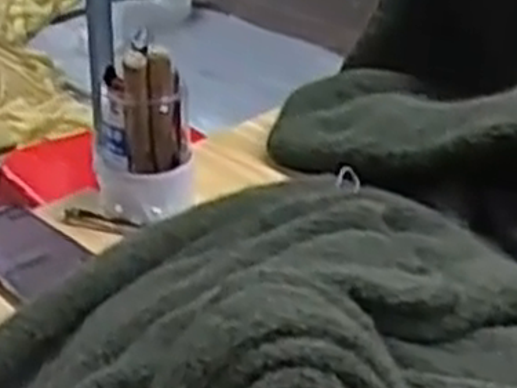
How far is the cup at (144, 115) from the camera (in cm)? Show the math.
Opposite edges: (138, 30), (160, 219)
Actual size ≈ 15.7 cm
Size in pixels = √((160 − 138)² + (219 − 30)²) = 190 px
Focal length ≈ 1050 px
Depth = focal length × actual size / size in pixels = 1050 × 15.7 / 190 = 86.8 cm
